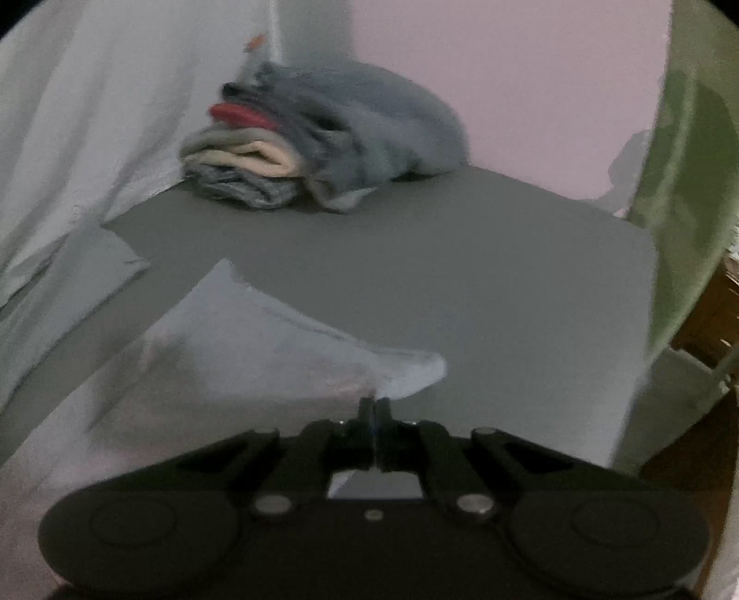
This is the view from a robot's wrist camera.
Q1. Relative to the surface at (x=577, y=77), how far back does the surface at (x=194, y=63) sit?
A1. 0.073 m farther.

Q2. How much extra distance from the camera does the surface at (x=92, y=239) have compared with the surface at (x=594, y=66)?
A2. The surface at (x=92, y=239) is farther by 0.086 m.

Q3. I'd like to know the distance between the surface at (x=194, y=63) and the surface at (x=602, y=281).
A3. Close to 0.663 m.

